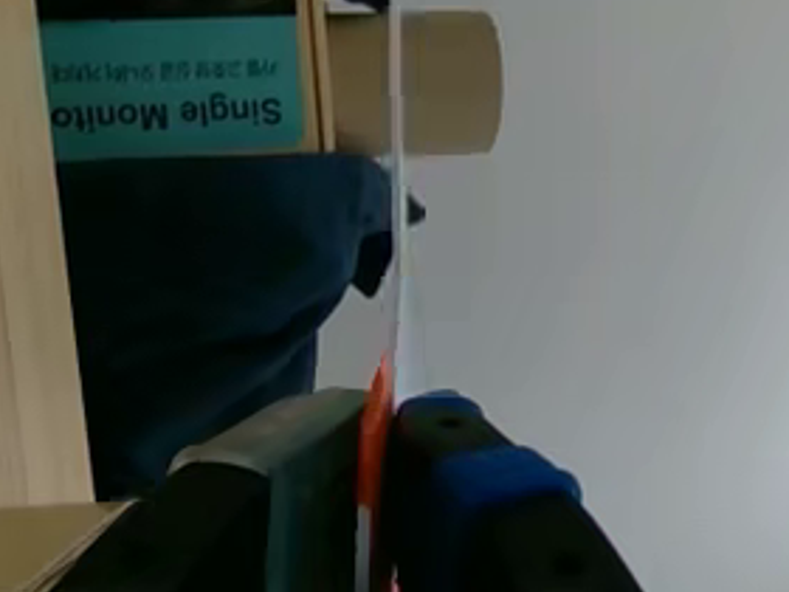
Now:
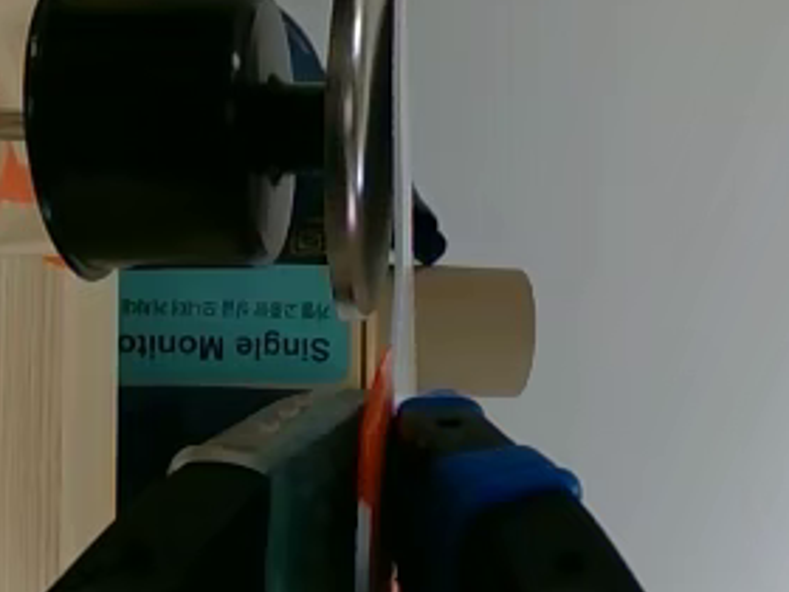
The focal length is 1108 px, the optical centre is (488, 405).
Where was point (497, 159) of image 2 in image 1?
out of view
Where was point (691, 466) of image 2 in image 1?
[677, 223]
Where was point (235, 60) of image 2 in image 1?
moved
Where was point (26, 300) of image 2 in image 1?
out of view
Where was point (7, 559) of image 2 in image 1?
out of view
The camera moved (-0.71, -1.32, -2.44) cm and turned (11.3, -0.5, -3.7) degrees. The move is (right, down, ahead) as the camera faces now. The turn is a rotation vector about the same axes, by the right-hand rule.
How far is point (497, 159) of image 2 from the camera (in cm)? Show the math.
Same point in image 1: out of view, so can't triangulate
Depth ≈ 109.2 cm
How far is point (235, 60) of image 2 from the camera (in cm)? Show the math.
Same point in image 1: it moved, so can't triangulate
Depth ≈ 12.6 cm
